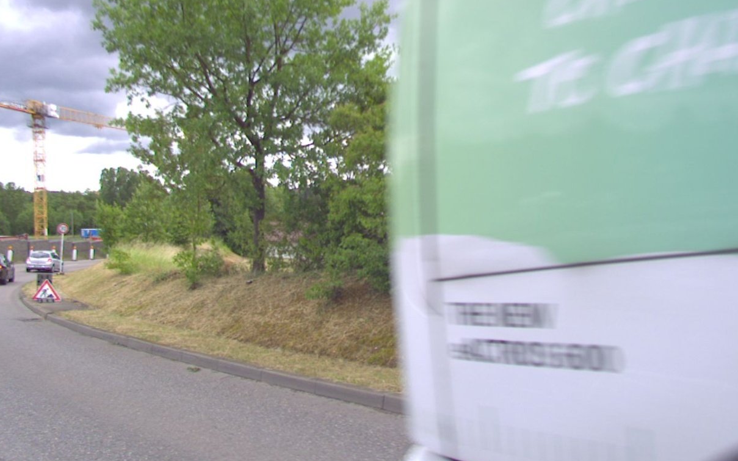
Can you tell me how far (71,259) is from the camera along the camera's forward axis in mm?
67469

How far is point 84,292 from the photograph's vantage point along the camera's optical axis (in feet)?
71.4

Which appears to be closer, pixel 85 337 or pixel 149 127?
pixel 85 337

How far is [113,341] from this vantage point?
35.3 feet

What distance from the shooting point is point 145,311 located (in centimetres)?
1428

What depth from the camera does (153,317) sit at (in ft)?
44.2

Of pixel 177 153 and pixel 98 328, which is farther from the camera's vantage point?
pixel 177 153

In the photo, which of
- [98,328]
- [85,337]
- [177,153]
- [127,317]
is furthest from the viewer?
[177,153]

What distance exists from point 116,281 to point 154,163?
15.6 feet

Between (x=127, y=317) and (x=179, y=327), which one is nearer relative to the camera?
(x=179, y=327)

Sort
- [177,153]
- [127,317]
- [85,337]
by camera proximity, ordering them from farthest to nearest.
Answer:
[177,153] > [127,317] > [85,337]

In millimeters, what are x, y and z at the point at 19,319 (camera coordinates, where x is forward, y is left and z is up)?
(16236, 9437, -2334)

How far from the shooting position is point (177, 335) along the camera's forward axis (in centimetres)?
1166

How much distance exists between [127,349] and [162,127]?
263 inches

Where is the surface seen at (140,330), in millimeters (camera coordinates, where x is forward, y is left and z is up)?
(12278, 4649, -1989)

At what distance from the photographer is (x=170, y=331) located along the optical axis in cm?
1221

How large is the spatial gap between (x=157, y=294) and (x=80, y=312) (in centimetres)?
350

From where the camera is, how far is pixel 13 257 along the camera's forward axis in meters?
54.4

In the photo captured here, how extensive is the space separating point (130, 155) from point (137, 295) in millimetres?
4597

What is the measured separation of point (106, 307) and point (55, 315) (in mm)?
1273

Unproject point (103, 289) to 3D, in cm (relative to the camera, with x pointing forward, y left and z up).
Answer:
(2054, 904, -195)

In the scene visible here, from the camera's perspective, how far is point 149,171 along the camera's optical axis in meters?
18.5

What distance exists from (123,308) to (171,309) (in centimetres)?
279
